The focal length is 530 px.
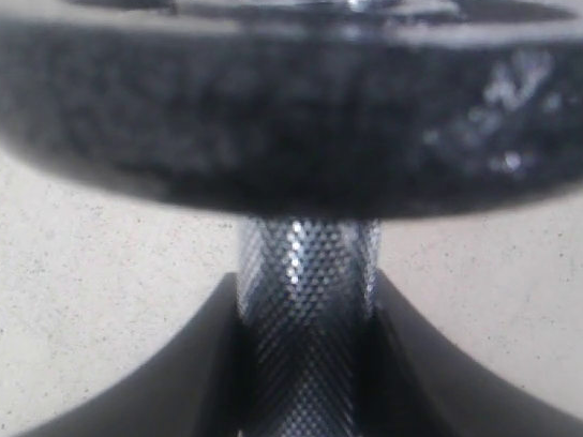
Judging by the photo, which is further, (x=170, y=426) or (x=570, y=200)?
(x=570, y=200)

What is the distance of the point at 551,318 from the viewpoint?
0.634ft

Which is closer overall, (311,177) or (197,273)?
(311,177)

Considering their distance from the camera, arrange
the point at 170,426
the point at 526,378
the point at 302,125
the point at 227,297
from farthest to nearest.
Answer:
the point at 526,378, the point at 227,297, the point at 302,125, the point at 170,426

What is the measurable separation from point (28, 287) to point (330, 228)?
0.483 ft

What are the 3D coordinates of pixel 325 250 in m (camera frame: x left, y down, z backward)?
(-0.006, 0.005, -0.090)

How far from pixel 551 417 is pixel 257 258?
0.05m

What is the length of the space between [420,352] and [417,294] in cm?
11.3

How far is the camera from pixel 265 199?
91 millimetres

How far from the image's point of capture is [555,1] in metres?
0.20

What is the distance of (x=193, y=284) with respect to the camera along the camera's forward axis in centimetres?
19.3

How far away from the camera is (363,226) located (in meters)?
0.09

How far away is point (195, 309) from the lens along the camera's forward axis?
192 mm

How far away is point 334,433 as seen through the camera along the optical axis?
0.319 ft

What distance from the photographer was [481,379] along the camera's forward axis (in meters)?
0.08

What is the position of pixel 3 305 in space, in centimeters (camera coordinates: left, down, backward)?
(10.3, 3.1, -19.3)

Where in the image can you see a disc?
[301, 105]
